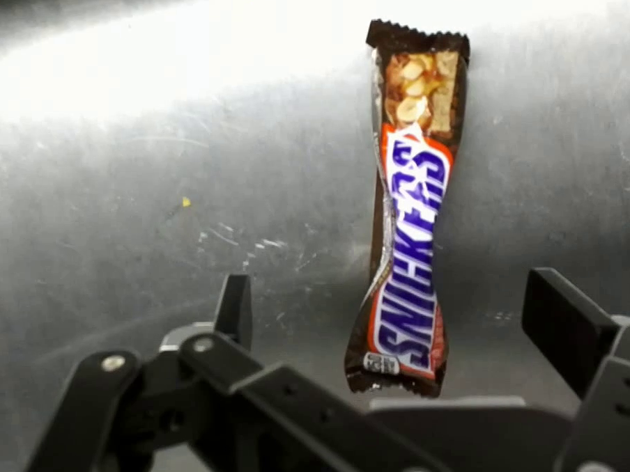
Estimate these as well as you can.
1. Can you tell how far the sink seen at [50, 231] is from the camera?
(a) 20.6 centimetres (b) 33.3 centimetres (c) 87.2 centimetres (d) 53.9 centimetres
(a) 20.6 centimetres
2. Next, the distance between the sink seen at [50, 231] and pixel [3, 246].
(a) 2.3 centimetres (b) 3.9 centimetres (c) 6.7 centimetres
(a) 2.3 centimetres
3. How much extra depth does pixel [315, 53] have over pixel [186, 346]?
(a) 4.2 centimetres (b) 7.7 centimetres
(b) 7.7 centimetres
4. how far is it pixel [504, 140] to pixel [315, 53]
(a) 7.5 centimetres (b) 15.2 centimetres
(a) 7.5 centimetres
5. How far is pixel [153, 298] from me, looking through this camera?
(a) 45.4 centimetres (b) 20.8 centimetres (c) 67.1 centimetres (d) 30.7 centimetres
(b) 20.8 centimetres
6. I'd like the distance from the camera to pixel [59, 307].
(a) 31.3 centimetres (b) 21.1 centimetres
(b) 21.1 centimetres
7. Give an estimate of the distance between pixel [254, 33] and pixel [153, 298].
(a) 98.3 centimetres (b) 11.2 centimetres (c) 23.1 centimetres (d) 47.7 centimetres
(b) 11.2 centimetres
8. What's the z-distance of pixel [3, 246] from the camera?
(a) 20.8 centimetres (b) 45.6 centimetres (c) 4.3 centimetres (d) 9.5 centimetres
(a) 20.8 centimetres
